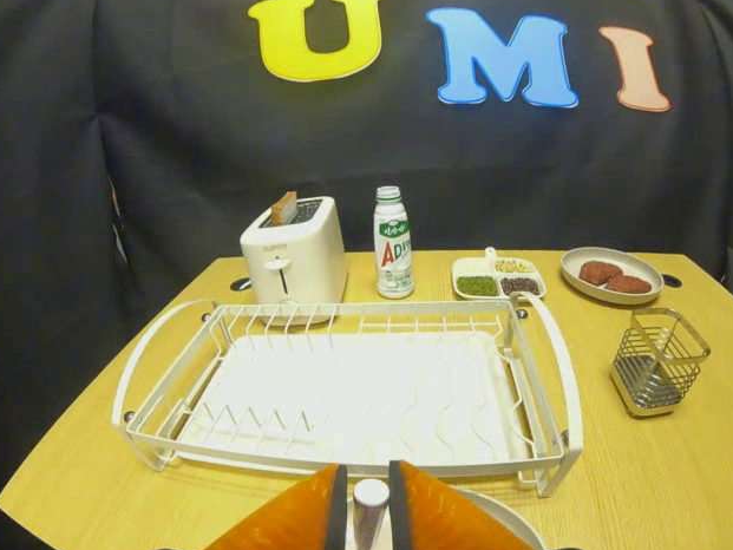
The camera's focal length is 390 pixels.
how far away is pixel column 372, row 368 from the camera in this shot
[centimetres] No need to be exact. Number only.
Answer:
44
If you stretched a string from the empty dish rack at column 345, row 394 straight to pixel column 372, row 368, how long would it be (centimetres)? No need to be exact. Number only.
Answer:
5
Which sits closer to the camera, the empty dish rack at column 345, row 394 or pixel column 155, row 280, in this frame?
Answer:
empty dish rack at column 345, row 394
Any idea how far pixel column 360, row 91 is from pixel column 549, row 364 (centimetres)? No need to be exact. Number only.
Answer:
73
